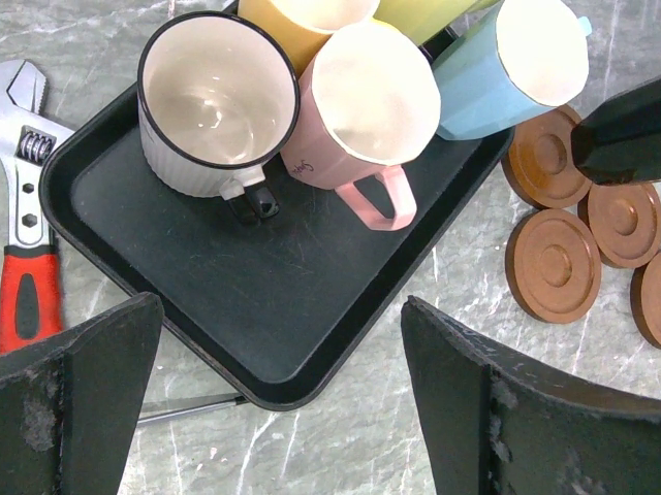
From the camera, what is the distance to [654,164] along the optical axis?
34.3cm

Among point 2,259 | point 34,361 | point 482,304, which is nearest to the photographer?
point 34,361

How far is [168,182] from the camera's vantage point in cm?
29.4

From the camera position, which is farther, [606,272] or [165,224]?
[606,272]

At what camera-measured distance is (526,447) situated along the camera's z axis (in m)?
0.071

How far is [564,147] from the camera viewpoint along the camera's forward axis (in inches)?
17.98

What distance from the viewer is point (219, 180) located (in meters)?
0.260

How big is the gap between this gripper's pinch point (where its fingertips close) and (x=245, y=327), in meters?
0.188

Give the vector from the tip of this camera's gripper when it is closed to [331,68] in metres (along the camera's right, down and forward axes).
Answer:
(0.017, -0.119, 0.103)

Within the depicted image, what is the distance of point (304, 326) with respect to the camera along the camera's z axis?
34.4 cm

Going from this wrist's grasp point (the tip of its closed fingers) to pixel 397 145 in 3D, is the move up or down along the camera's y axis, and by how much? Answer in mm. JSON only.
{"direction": "up", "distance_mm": 78}

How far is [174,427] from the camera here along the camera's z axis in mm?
302

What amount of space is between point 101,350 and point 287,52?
229 mm

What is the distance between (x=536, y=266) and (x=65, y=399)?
1.386 ft

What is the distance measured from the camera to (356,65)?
10.37 inches

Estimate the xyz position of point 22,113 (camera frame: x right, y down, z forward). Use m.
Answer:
(-0.198, -0.086, 0.270)

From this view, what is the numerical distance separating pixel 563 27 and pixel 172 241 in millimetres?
314

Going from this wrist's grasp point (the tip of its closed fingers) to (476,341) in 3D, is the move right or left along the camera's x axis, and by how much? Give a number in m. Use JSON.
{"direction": "right", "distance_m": 0.050}

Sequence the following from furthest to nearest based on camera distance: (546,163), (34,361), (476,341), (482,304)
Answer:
(546,163)
(482,304)
(476,341)
(34,361)

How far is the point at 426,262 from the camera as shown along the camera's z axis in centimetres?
39.4

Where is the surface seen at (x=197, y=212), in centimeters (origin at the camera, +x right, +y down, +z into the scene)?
(-9.7, -2.5, 32.0)

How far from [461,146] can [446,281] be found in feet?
0.406

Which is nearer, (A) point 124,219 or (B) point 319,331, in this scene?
(A) point 124,219

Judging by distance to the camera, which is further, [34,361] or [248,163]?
[248,163]

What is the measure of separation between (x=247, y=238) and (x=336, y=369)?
0.384 feet

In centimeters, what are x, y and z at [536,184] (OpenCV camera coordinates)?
(19.4, -6.0, 43.7)

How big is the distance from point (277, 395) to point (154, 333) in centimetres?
19.9
